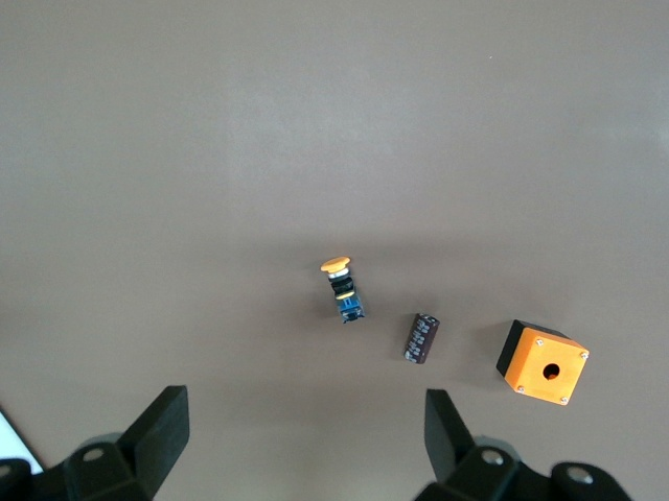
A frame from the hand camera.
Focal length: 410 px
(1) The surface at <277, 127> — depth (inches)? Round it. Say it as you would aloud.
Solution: Twenty inches.
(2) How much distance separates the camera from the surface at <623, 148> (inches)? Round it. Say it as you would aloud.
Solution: Twenty inches.
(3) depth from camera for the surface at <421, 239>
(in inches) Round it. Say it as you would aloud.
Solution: Twenty-one inches.
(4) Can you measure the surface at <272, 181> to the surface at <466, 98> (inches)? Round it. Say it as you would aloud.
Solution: Ten inches.
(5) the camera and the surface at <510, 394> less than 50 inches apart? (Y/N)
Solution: Y.
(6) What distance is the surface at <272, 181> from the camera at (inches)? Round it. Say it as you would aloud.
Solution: Twenty inches.
